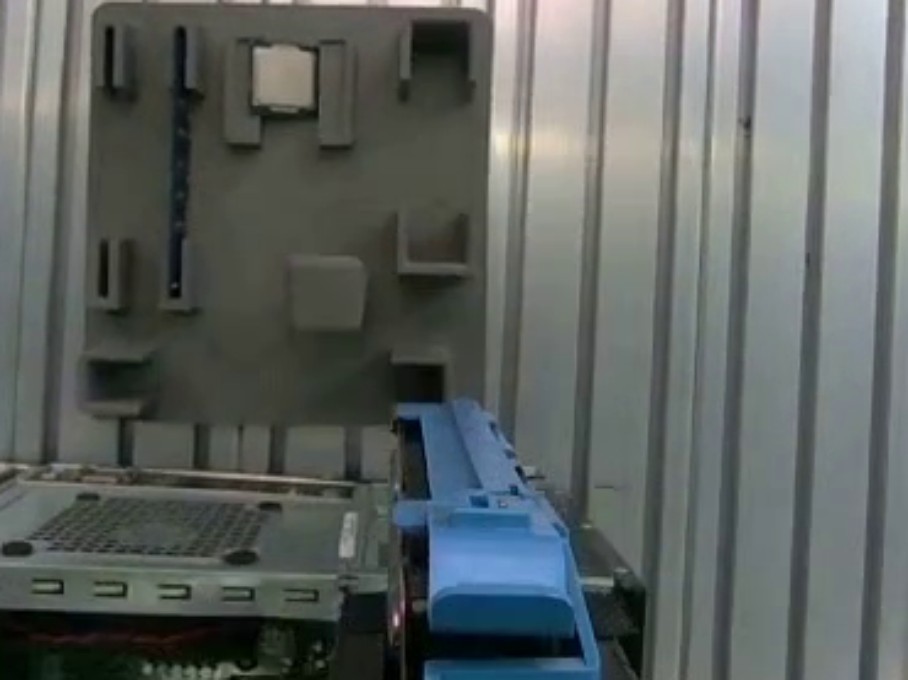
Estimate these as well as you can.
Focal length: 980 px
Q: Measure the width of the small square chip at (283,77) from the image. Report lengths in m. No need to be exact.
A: 0.03
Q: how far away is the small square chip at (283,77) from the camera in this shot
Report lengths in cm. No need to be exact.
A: 50
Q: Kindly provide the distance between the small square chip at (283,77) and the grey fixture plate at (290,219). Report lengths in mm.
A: 73
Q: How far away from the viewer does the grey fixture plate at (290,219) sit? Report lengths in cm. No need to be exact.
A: 50
